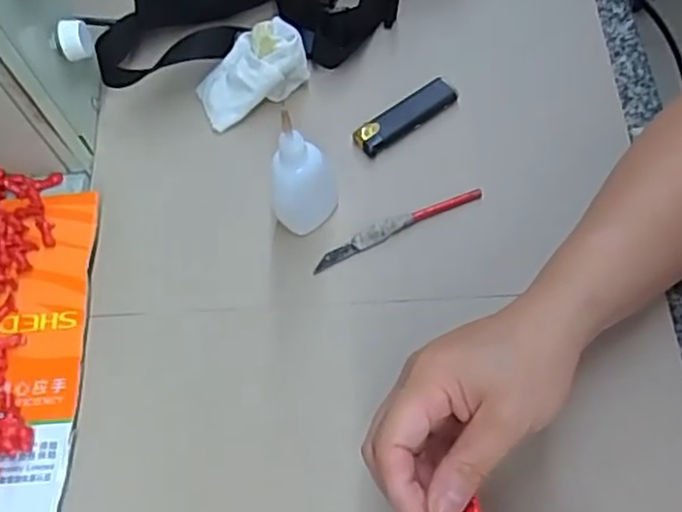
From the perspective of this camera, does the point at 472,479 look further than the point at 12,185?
No

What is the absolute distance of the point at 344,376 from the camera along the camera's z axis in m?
0.429

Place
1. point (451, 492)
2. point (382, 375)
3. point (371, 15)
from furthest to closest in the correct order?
point (371, 15)
point (382, 375)
point (451, 492)

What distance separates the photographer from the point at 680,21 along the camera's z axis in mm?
1680

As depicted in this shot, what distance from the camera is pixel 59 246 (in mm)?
459

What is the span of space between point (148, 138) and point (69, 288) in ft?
0.435

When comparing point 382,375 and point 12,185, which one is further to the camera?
point 12,185

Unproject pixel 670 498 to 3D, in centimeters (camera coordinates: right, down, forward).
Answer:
(17.9, 13.2, 37.2)

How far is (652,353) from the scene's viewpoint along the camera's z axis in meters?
0.405

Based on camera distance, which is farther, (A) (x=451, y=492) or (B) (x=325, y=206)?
(B) (x=325, y=206)

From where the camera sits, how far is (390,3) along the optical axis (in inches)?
21.14

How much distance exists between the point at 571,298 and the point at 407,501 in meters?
0.123

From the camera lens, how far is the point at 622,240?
356mm

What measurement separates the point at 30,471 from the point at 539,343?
0.290 meters

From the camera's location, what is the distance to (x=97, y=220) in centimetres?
47.0

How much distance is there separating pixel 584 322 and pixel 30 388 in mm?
319

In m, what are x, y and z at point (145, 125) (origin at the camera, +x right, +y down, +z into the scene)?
(-0.145, -0.097, 0.523)

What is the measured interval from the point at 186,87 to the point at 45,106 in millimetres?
121

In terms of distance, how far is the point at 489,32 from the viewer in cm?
57.5

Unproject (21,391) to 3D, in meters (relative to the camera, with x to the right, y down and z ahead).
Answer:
(-0.190, 0.081, 0.421)

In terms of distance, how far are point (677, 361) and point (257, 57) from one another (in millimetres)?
340

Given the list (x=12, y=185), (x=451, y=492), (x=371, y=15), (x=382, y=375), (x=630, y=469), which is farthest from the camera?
(x=371, y=15)

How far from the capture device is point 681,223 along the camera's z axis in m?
0.371
